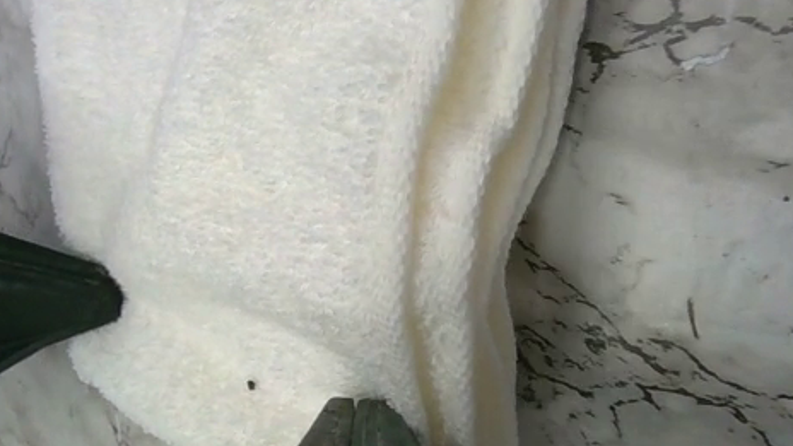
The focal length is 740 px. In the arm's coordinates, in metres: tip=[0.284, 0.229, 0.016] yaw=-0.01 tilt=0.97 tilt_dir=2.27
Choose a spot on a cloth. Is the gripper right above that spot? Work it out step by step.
Cloth: pixel (303, 60)
Spot straight below the gripper: (391, 403)
Offset right in the image ≈ -0.002 m
Offset up in the image ≈ 0.067 m
Image right, in the arm's axes = (cos(yaw), sin(yaw)) = (cos(-0.01), sin(-0.01)) = (1.000, -0.010)
Image up, in the arm's axes = (-sin(yaw), cos(yaw)) = (0.010, 1.000)
Move = offset right * image right + offset up * image up = -0.002 * (1.000, -0.010) + 0.067 * (0.010, 1.000) = (-0.001, 0.067) m
New position = tip + move = (0.284, 0.229) + (-0.001, 0.067) = (0.283, 0.296) m
Length of the move = sqrt((-0.001)^2 + 0.067^2) = 0.067 m
Lined up (within 0.02 m)? 0.067 >= 0.02, so no
